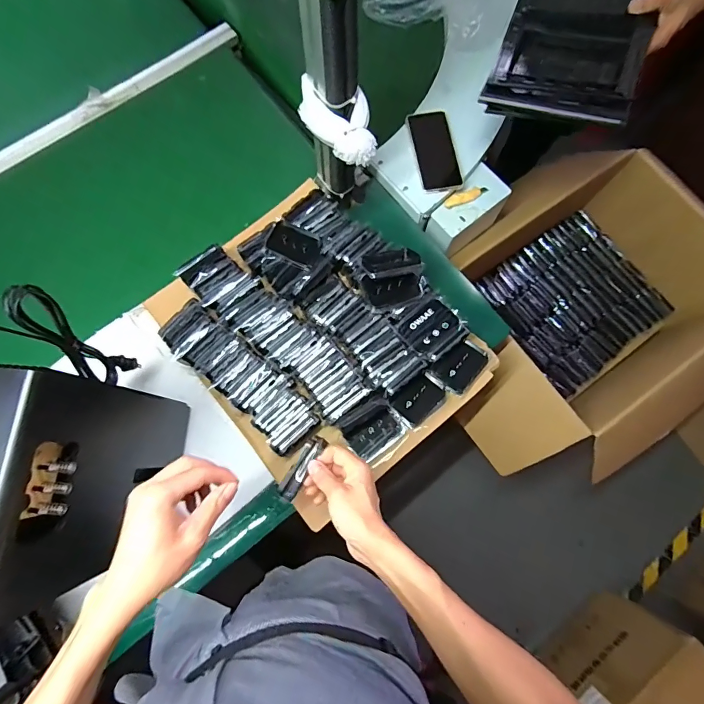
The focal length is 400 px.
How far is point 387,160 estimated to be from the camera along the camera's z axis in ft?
2.472

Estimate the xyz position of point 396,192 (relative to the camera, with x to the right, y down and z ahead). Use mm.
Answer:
(84, -298, 750)

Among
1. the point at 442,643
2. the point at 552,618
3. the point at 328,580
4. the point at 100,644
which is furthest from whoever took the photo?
the point at 552,618

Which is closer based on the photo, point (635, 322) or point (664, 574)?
point (635, 322)

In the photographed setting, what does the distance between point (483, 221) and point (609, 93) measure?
312 mm

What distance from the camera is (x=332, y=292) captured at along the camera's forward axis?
0.657m

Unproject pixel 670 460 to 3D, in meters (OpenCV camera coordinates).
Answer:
(1.058, 0.361, 1.329)

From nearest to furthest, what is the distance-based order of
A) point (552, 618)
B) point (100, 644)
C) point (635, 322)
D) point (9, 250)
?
point (100, 644) → point (9, 250) → point (635, 322) → point (552, 618)

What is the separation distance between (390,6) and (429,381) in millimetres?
824

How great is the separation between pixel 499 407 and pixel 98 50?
134.2 centimetres

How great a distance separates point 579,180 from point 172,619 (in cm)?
108.4

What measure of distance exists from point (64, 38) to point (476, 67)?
1002 millimetres

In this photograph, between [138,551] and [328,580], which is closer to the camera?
[138,551]

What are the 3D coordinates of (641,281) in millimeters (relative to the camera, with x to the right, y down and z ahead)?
(748, -183, 1034)

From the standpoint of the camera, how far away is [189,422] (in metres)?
0.675

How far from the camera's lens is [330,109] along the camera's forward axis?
0.541 metres

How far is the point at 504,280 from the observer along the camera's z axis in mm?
1053

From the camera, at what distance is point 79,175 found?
0.843 m

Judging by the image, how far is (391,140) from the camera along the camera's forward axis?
29.88 inches

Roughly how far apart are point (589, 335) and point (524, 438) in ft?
1.271

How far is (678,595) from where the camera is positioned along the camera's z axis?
1360 mm

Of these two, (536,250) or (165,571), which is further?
(536,250)

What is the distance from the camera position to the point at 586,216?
3.515 feet
